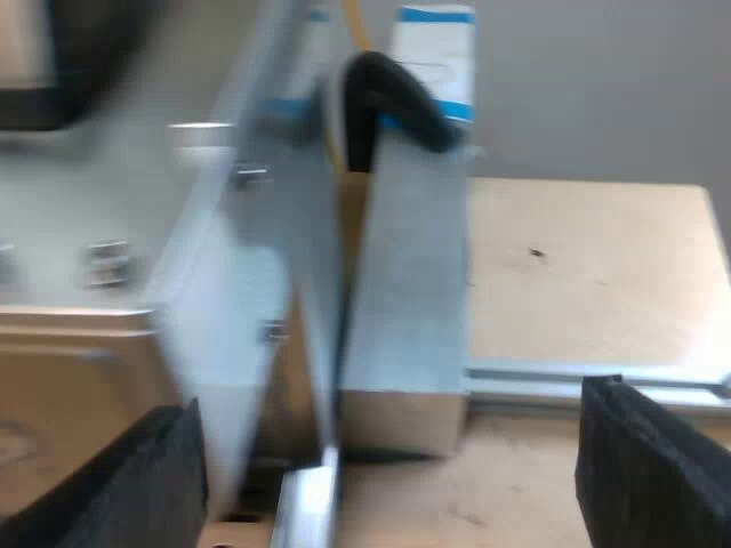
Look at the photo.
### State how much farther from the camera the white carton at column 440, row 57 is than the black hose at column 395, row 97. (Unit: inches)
3.6

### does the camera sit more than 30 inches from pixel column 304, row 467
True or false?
False.

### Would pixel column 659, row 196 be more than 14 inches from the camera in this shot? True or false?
True.

